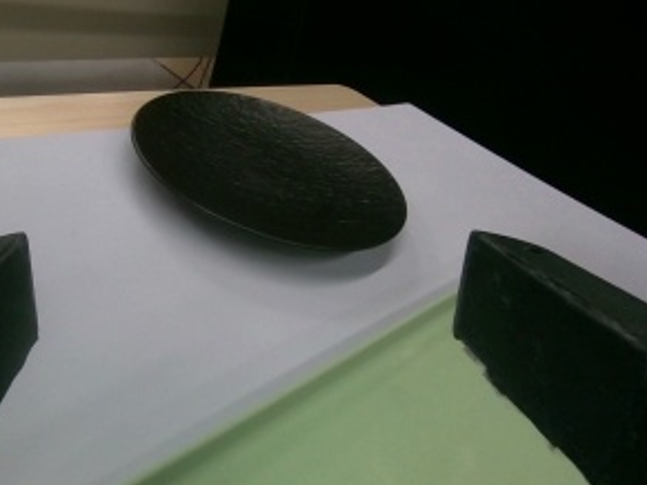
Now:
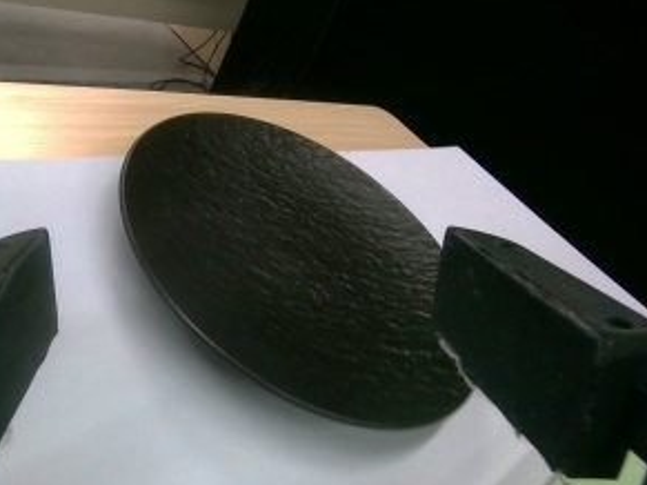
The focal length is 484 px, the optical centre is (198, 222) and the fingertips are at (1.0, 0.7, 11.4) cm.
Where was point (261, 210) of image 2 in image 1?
[236, 150]
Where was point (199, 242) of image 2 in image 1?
[191, 168]
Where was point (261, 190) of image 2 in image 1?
[235, 138]
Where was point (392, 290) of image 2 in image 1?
[340, 190]
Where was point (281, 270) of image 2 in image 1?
[253, 182]
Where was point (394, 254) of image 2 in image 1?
[342, 169]
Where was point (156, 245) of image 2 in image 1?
[163, 167]
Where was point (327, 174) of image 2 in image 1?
[287, 124]
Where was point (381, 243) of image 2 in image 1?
[331, 164]
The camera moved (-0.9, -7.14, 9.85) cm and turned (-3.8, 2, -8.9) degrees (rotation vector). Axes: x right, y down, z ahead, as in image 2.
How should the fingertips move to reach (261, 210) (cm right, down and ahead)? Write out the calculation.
Match in image 1: (236, 150)
Lens distortion: small
Corrected for the turn = (236, 150) rotated by (3.8, -2, 8.9) degrees = (233, 123)
Disparity in y = 123 - 210 = -87 px
Pixels from centre = 123 - 222 = -99 px
Depth = (focal length · move down - pixels from centre · move ahead) / disparity = (484 · (-7.14) - (-99) · 9.85) / (-87) = (-3455.76 - (-975.15)) / (-87) = -2480.61 / (-87) = 28.5 cm
Right of the camera = (x - centre x) · depth / focal length = (261 - 198) · 28.5 / 484 = 3.7 cm
Down from the camera = (y - centre y) · depth / focal length = (210 - 222) · 28.5 / 484 = -0.7 cm
From the fingertips = (right, down, depth) - fingertips = (3.7, -0.7, 28.5) - (1.0, 0.7, 11.4) = (2.7, -1.4, 17.1) cm
Between the fingers? no
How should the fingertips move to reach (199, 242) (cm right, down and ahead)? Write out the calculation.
Match in image 1: (191, 168)
Lens distortion: small
Corrected for the turn = (191, 168) rotated by (3.8, -2, 8.9) degrees = (185, 134)
Disparity in y = 134 - 242 = -108 px
Pixels from centre = 134 - 222 = -88 px
Depth = (focal length · move down - pixels from centre · move ahead) / disparity = (484 · (-7.14) - (-88) · 9.85) / (-108) = (-3455.76 - (-866.8)) / (-108) = -2588.96 / (-108) = 24.0 cm
Right of the camera = (x - centre x) · depth / focal length = (199 - 198) · 24.0 / 484 = 0.0 cm
Down from the camera = (y - centre y) · depth / focal length = (242 - 222) · 24.0 / 484 = 1.0 cm
From the fingertips = (right, down, depth) - fingertips = (0.0, 1.0, 24.0) - (1.0, 0.7, 11.4) = (-1.0, 0.3, 12.6) cm
Between the fingers? no
